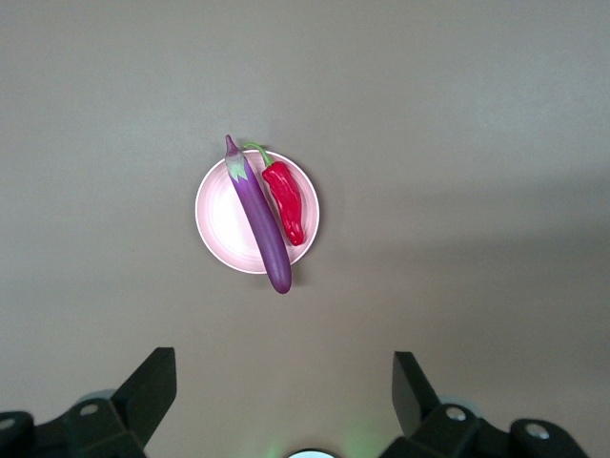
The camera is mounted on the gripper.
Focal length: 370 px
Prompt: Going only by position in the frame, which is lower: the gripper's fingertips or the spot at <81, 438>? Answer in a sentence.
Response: In the frame, the spot at <81, 438> appears lower than the gripper's fingertips.

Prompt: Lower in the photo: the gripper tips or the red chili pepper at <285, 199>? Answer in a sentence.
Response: The gripper tips are lower in the photo.

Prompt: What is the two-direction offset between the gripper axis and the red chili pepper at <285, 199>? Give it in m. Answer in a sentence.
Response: Move the gripper 0.025 m to the left and 0.077 m up.

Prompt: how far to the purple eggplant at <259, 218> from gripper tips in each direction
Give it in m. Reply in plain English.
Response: 0.062 m to the left, 0.050 m up and 0.392 m forward in the hand's frame.

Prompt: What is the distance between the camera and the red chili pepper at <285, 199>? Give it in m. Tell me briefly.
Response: 0.561 m, roughly.

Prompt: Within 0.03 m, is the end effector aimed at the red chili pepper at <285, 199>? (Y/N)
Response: N.

